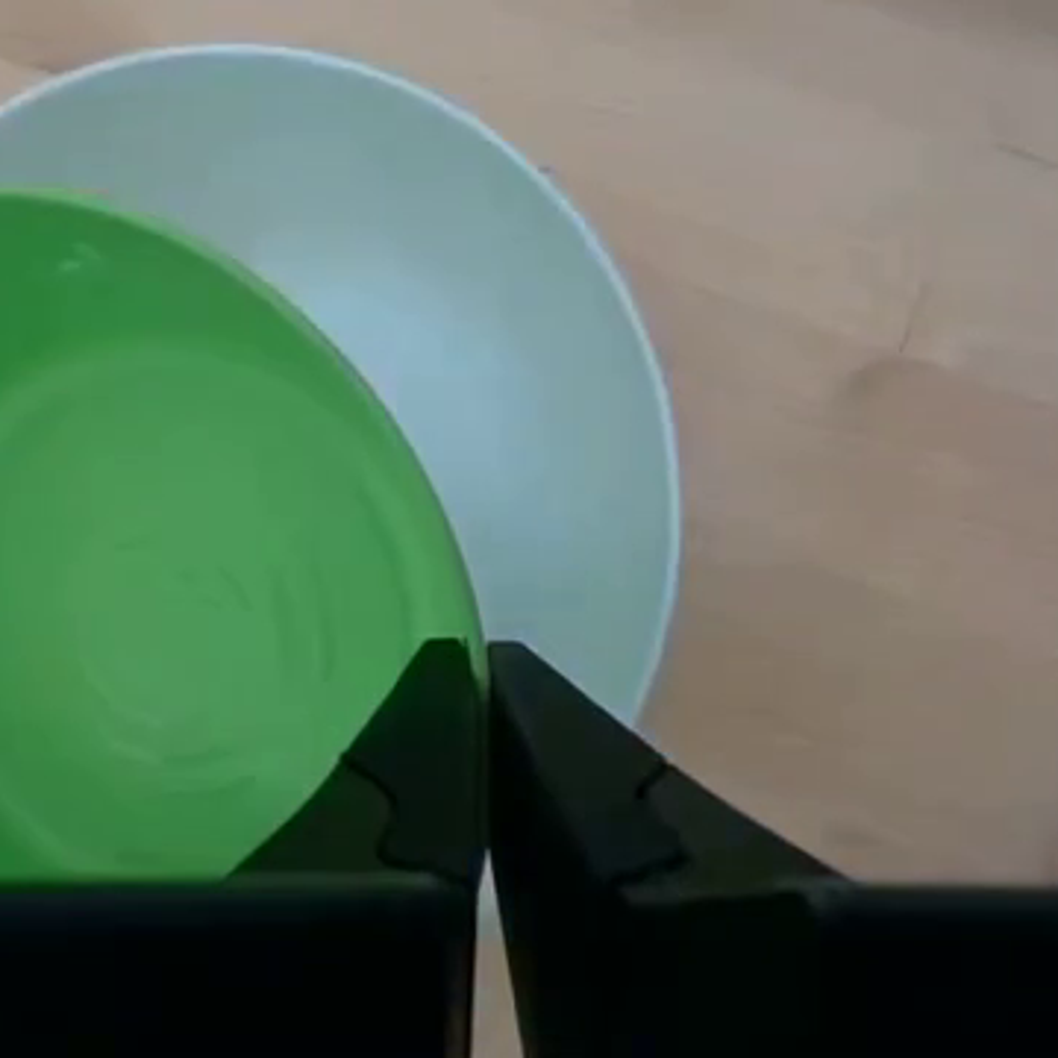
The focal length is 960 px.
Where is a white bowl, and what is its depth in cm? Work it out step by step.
Pixel: (283, 148)
Endpoints: (84, 68), (676, 528)
Size in the image = √((676 − 84)² + (528 − 68)²) = 750 px
Actual size ≈ 13.3 cm
Distance from the camera = focal length × actual size / size in the image = 960 × 13.3 / 750 = 17.0 cm
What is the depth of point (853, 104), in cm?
20.8
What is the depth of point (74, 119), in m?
0.176
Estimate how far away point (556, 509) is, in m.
0.158
